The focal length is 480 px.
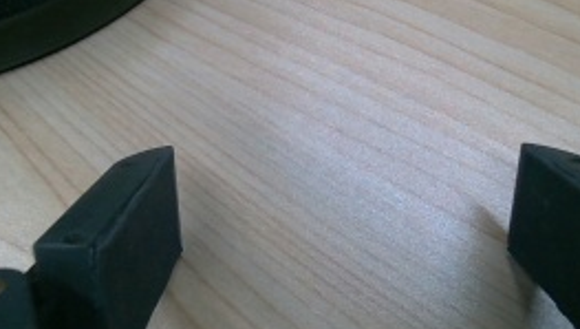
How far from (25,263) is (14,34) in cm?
6.0

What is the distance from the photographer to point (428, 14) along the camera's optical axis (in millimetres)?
138

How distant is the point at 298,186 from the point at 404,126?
0.03 m

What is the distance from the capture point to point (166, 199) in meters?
0.09

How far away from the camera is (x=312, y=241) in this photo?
109 mm

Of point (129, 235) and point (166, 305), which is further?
point (166, 305)

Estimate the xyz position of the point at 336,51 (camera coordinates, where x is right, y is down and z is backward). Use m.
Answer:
(0.013, -0.031, -0.132)

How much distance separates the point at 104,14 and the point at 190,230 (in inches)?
2.73

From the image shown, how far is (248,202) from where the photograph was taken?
0.374 ft

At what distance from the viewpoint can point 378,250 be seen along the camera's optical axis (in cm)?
10.8

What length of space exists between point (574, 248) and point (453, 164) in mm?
45

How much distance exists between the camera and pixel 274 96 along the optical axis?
0.13 meters

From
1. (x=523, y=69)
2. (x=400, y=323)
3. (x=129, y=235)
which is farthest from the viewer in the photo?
(x=523, y=69)

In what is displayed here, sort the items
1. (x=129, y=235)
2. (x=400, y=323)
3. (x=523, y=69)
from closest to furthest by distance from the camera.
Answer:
(x=129, y=235)
(x=400, y=323)
(x=523, y=69)

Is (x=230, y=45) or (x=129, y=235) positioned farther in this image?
(x=230, y=45)

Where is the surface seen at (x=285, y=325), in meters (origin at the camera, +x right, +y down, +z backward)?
(-0.001, 0.033, -0.102)

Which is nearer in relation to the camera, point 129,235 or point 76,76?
point 129,235

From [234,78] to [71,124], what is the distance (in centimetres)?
4.4

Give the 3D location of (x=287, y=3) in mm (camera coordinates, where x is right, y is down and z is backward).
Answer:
(-1, -48, -141)

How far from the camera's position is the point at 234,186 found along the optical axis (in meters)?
0.12

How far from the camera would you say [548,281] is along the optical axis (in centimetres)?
8.1

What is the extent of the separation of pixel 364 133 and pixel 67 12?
86 millimetres

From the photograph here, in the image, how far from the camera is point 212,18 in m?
0.14
